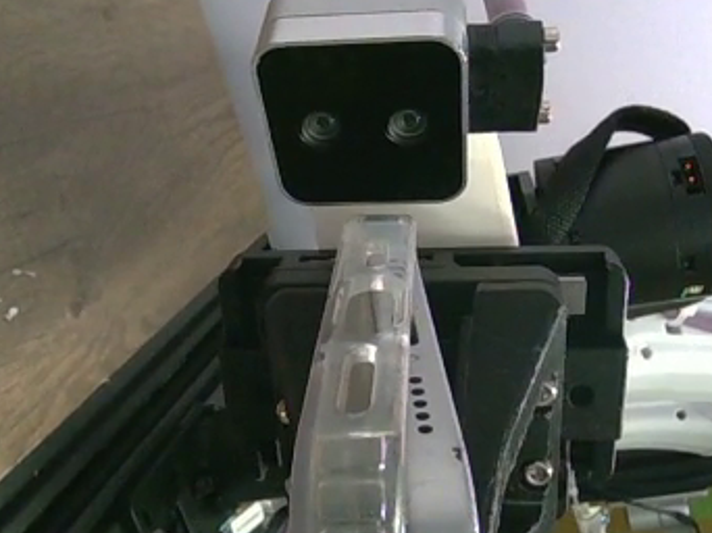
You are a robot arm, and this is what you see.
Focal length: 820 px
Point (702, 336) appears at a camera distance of 37.0 centimetres.
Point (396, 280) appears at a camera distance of 11.5 centimetres.
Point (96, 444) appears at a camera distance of 43.7 centimetres.
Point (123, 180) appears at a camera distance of 52.1 centimetres.
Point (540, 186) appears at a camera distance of 26.7 centimetres.
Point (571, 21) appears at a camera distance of 69.2 centimetres.
